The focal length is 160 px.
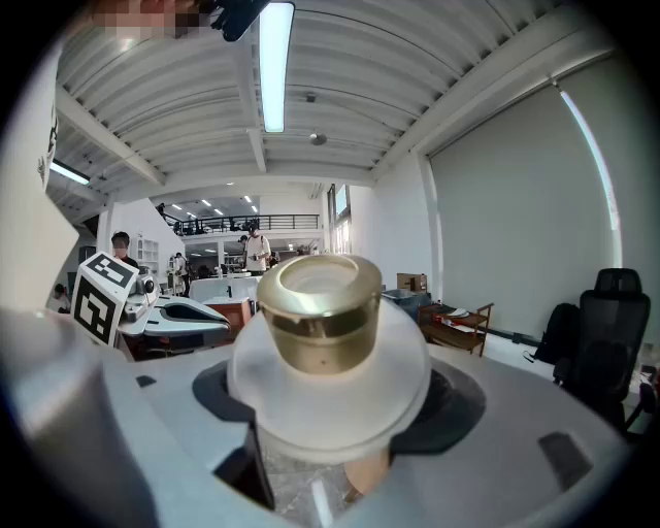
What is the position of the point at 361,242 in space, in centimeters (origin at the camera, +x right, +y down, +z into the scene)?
(72.8, -50.2, 377.0)

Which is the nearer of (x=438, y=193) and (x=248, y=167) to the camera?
(x=438, y=193)

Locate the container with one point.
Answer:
(331, 376)

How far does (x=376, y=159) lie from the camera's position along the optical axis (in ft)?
7.989

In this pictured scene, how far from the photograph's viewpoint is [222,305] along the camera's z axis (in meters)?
1.842

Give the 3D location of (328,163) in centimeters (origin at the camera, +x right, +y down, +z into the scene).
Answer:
(-5.9, -180.2, 254.0)

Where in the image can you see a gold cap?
(318, 300)

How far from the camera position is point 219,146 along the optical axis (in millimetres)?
1654

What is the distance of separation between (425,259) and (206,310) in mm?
2124

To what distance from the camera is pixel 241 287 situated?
2336 mm

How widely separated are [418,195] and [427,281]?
1.131 meters

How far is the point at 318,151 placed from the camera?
2.168 m

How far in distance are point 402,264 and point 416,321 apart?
0.930 meters

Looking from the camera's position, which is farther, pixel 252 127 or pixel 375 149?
pixel 375 149

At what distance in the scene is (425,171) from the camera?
5.698 ft

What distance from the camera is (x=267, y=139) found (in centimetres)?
175.8

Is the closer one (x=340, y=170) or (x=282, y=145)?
(x=282, y=145)

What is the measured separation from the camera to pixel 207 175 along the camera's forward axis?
2029 millimetres

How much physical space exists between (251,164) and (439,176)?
2861 mm
